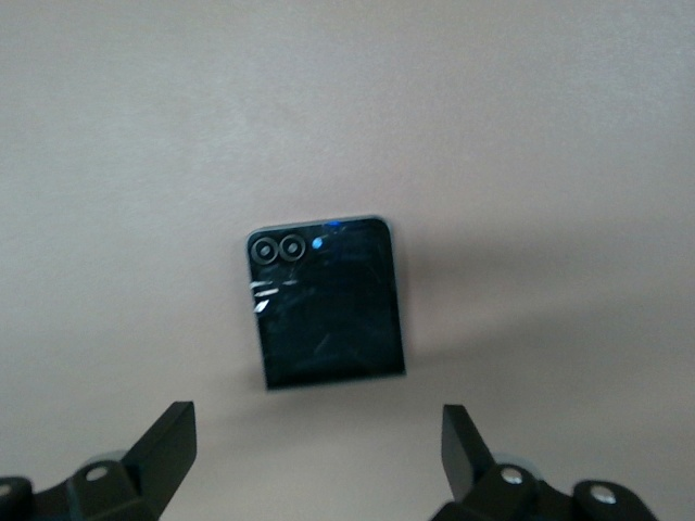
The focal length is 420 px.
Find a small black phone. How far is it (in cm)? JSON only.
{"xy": [324, 293], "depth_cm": 21.4}
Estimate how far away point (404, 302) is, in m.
0.219
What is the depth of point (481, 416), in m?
0.227
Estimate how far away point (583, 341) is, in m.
0.222
